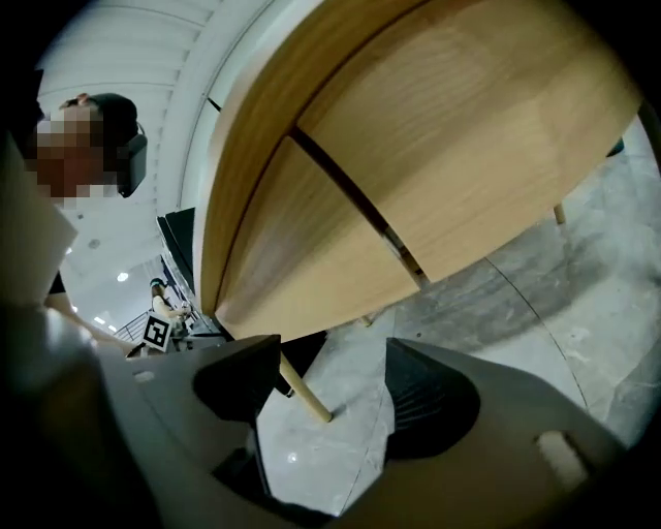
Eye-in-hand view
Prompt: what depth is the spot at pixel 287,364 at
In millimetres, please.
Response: ~346 mm

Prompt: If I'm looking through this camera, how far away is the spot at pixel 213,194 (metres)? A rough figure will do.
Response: ~0.08 m

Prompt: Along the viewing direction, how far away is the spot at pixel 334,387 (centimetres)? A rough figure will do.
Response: ~46 cm

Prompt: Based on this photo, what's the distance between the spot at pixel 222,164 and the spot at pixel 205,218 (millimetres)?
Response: ~43 mm

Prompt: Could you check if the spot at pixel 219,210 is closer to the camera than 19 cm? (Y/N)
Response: Y

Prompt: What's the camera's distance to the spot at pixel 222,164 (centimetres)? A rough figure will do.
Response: ~6 cm

